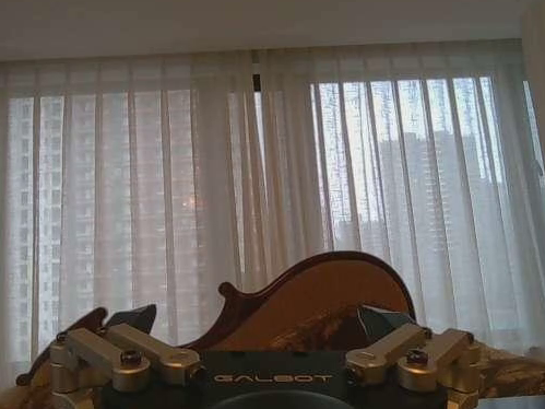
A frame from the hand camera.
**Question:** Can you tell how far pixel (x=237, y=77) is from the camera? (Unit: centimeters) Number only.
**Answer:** 258.8

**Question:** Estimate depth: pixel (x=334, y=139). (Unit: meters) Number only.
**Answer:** 2.595

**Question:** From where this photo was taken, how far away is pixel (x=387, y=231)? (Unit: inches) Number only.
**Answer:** 99.2

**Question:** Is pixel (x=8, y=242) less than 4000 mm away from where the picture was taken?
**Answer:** Yes.

